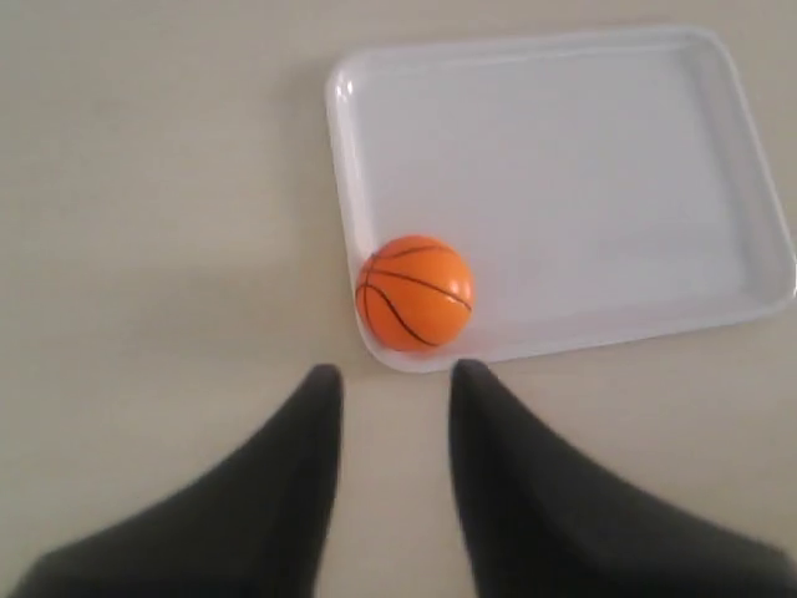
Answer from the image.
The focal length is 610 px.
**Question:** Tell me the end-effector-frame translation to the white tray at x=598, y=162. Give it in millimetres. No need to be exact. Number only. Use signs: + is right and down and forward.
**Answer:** (+120, -3, +269)

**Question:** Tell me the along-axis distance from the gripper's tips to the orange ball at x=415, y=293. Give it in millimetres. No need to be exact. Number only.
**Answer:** 158

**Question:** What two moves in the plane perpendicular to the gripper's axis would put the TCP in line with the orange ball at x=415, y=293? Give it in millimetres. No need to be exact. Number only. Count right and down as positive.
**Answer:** (+7, +36)

